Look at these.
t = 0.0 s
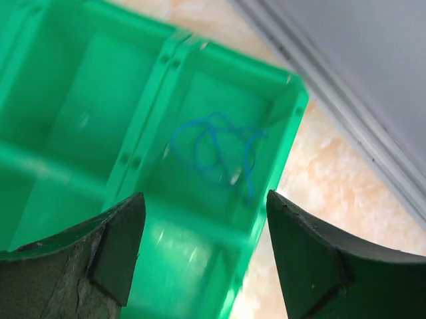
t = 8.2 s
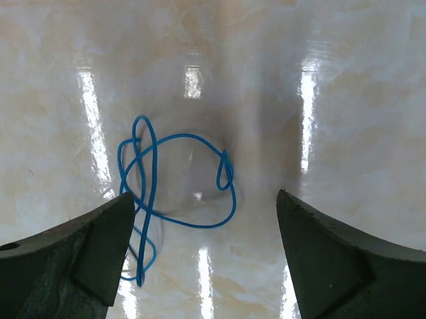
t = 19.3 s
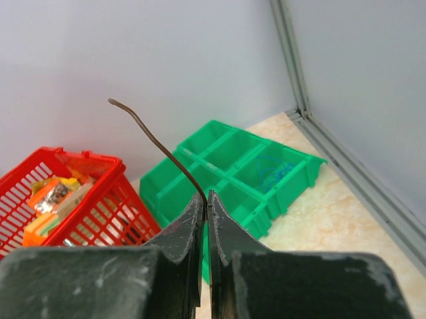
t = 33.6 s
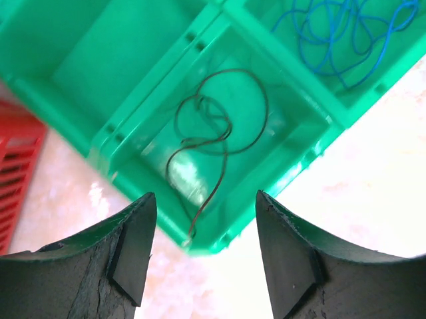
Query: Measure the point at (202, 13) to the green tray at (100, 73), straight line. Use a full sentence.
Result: The point at (202, 13) and the green tray at (100, 73) are 0.138 meters apart.
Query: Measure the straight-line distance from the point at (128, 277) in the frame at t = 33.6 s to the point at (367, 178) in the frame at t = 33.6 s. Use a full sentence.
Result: A straight line from the point at (128, 277) in the frame at t = 33.6 s to the point at (367, 178) in the frame at t = 33.6 s would be 0.256 meters long.
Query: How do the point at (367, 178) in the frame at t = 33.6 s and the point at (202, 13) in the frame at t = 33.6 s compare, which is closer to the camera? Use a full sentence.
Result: Weighing the point at (367, 178) in the frame at t = 33.6 s against the point at (202, 13) in the frame at t = 33.6 s for camera distance, the nearer is the point at (202, 13) in the frame at t = 33.6 s.
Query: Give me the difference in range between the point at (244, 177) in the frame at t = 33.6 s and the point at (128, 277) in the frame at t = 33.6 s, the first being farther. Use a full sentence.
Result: Subtracting the depth of the point at (128, 277) in the frame at t = 33.6 s from that of the point at (244, 177) in the frame at t = 33.6 s gives 0.175 meters.
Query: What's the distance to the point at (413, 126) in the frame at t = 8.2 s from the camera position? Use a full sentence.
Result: The point at (413, 126) in the frame at t = 8.2 s sits 0.133 meters from the camera.
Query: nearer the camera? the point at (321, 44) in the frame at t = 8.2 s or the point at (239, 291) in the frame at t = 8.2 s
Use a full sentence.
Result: Looking at the point at (321, 44) in the frame at t = 8.2 s and the point at (239, 291) in the frame at t = 8.2 s, what sits nearer the lens is the point at (321, 44) in the frame at t = 8.2 s.
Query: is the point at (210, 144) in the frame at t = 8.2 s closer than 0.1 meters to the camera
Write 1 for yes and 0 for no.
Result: 0
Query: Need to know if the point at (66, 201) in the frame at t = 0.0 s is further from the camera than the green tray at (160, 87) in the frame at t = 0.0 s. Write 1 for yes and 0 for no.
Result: 1
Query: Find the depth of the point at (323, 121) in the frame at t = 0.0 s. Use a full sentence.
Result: The point at (323, 121) in the frame at t = 0.0 s sits 0.307 meters from the camera.
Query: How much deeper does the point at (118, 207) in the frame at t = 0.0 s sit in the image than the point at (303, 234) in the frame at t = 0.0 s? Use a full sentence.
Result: The point at (118, 207) in the frame at t = 0.0 s is farther from the camera than the point at (303, 234) in the frame at t = 0.0 s by 0.021 meters.
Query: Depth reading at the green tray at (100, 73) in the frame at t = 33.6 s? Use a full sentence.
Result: Along the camera's viewing axis, the green tray at (100, 73) in the frame at t = 33.6 s is 0.264 meters out.
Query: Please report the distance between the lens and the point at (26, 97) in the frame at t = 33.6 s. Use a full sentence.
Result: The range from the camera to the point at (26, 97) in the frame at t = 33.6 s is 0.234 meters.
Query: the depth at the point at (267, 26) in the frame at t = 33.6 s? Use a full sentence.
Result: The scene depth at the point at (267, 26) in the frame at t = 33.6 s is 0.246 meters.
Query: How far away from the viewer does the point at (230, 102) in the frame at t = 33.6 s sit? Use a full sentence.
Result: Along the camera's viewing axis, the point at (230, 102) in the frame at t = 33.6 s is 0.260 meters out.
